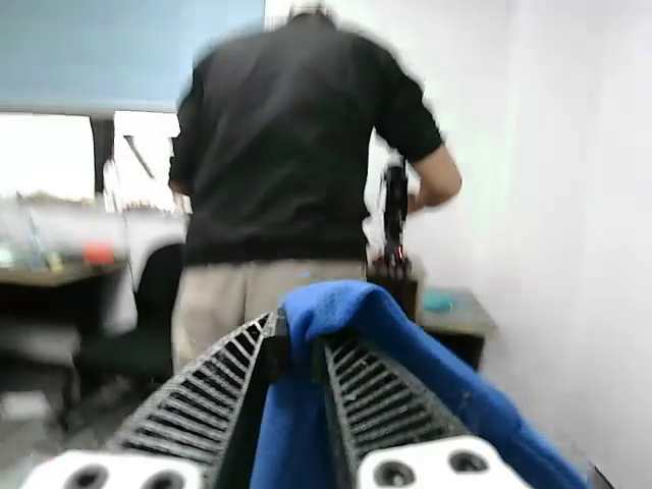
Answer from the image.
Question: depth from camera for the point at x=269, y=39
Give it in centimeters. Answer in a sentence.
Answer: The depth of the point at x=269, y=39 is 79.5 centimeters.

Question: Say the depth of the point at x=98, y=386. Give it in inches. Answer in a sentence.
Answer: The point at x=98, y=386 sits 76.0 inches from the camera.

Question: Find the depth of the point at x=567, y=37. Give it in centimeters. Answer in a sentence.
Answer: Relative to the camera, the point at x=567, y=37 sits at a depth of 161.6 centimeters.

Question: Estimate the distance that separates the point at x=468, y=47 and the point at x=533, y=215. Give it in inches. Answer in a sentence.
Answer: Between the point at x=468, y=47 and the point at x=533, y=215, the distance is 26.5 inches.

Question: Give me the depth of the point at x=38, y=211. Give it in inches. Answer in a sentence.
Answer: From the lens, the point at x=38, y=211 is about 81.3 inches away.

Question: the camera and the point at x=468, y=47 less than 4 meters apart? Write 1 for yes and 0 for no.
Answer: 1

